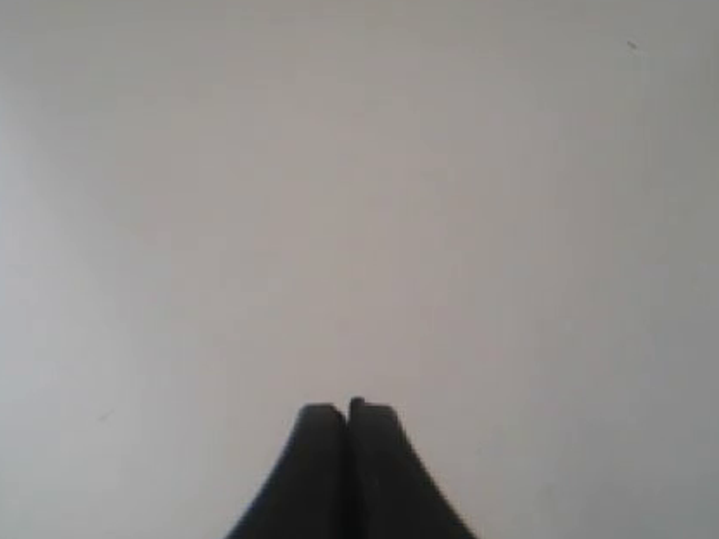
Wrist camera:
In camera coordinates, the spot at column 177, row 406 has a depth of 11.0 inches.
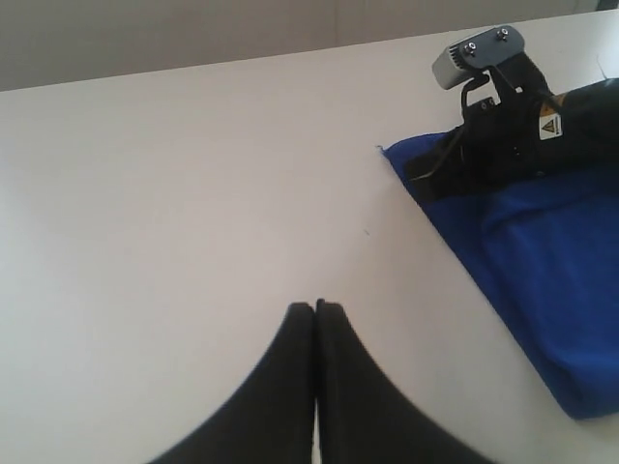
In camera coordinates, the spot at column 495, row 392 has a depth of 12.3 inches.
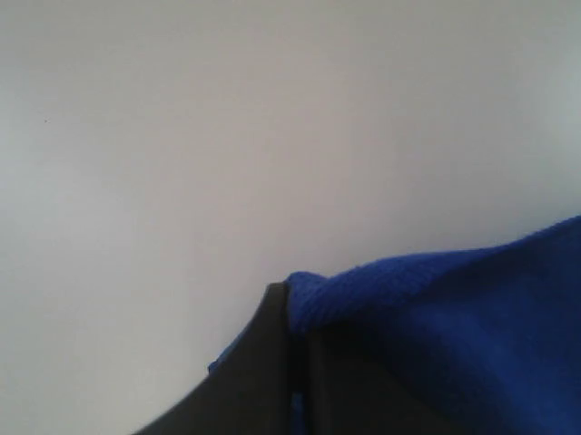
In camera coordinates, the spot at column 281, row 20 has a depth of 9.9 inches.
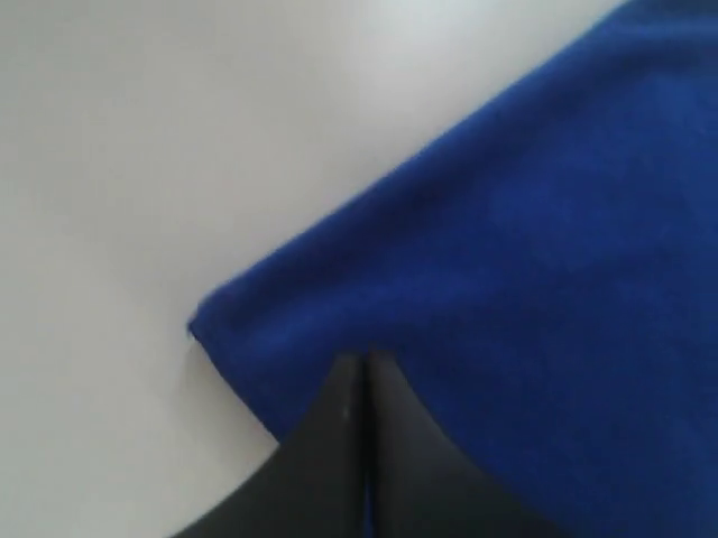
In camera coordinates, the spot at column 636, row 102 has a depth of 10.0 inches.
